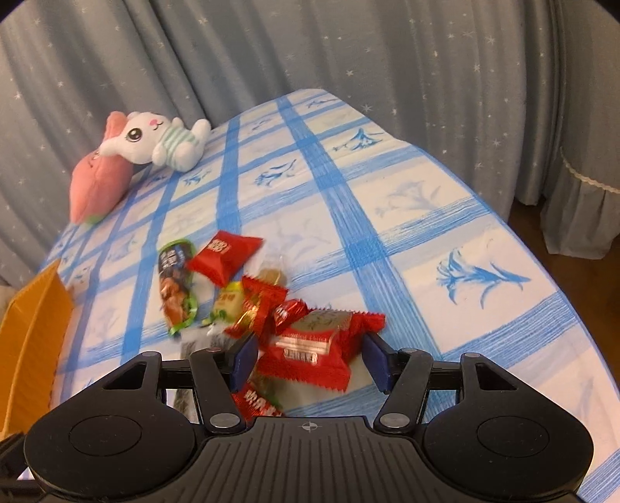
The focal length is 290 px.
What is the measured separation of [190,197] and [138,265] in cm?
12.7

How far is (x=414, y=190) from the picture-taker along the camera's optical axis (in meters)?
0.249

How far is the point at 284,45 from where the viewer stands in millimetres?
561

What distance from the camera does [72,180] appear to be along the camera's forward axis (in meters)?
0.434

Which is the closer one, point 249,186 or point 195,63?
point 249,186

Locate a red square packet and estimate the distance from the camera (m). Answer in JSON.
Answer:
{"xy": [314, 348], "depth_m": 0.131}

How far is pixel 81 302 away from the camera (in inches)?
12.75

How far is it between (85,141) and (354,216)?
0.800 m

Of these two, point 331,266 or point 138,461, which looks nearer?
point 138,461

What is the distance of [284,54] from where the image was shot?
0.580 m

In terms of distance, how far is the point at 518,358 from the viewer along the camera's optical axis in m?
0.130

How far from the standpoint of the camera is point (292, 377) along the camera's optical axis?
0.446 feet

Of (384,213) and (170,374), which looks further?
(384,213)

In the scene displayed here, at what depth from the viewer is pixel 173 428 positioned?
0.051 metres

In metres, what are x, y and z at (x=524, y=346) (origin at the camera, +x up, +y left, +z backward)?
(-0.047, -0.127, -0.132)

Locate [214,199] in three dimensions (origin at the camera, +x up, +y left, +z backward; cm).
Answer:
(8.8, 12.0, -35.1)

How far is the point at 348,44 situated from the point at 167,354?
76.1 cm

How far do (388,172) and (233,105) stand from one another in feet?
1.728
